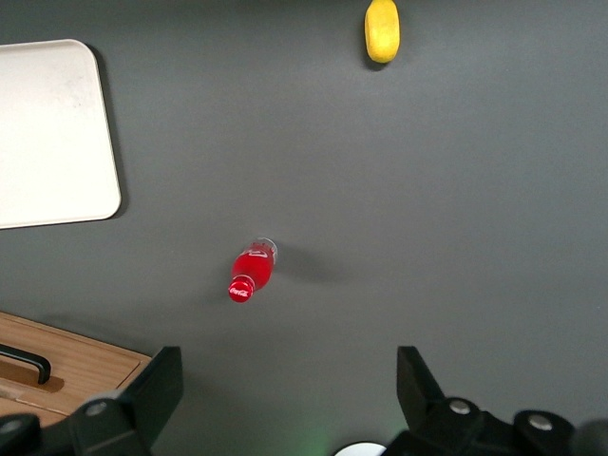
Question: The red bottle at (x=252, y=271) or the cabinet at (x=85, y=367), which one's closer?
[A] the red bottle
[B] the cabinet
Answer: A

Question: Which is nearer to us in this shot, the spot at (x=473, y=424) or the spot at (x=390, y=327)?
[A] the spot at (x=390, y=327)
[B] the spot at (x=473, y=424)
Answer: B

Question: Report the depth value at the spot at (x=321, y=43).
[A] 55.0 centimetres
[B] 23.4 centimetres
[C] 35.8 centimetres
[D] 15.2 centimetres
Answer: A

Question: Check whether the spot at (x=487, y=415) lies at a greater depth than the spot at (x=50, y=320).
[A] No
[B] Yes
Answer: A

